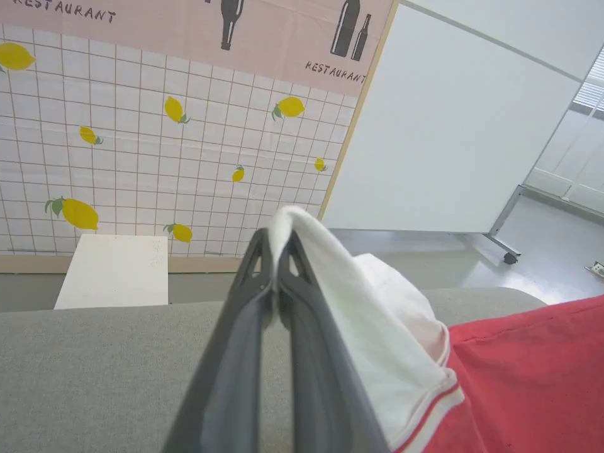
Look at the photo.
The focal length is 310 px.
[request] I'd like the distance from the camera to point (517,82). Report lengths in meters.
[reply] Approx. 1.267 meters.
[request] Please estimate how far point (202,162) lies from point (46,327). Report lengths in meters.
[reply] Approx. 0.534 meters.
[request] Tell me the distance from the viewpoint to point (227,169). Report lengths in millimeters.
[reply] Approx. 802 millimeters.
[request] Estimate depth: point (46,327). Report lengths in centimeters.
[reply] Approx. 31.2 centimeters.
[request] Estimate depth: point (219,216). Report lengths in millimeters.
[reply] Approx. 876 millimeters.
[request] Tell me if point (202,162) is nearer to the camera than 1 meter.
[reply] Yes.
